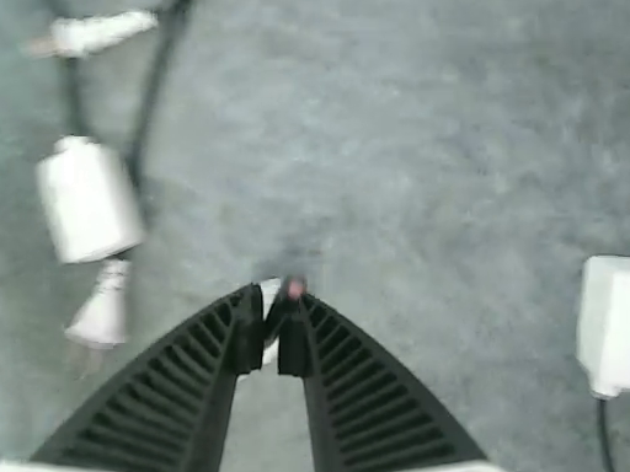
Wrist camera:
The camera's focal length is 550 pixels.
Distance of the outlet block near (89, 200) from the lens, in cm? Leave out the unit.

24.7

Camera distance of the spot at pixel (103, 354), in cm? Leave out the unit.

27.7

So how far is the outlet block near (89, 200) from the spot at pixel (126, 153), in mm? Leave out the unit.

33

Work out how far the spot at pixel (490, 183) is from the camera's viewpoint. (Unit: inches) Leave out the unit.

9.9

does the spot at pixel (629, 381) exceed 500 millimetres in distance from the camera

no

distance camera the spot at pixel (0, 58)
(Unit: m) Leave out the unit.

0.269

